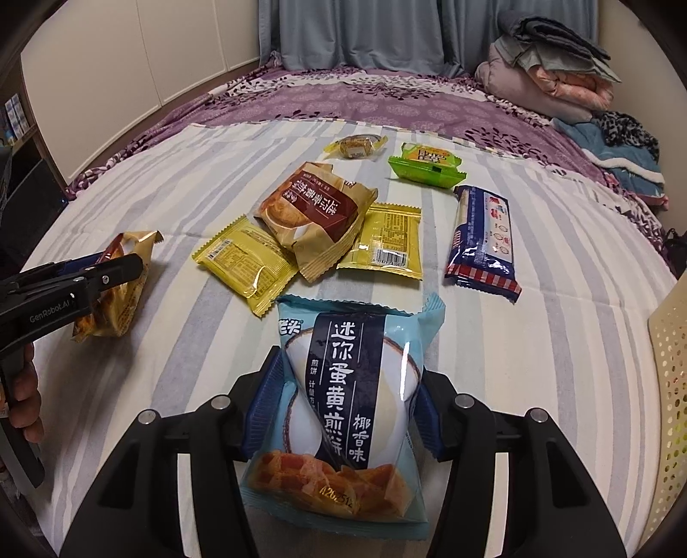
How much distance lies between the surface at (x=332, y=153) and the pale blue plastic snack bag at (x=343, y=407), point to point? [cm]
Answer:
29.4cm.
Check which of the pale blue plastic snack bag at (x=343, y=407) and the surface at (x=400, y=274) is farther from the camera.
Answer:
The surface at (x=400, y=274).
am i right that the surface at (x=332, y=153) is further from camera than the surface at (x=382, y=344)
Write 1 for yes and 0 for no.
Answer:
1
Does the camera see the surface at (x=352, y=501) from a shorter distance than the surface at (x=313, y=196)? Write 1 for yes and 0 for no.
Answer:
1
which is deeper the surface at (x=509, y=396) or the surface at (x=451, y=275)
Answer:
The surface at (x=451, y=275).
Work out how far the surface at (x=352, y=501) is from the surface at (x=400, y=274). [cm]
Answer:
12.8cm.
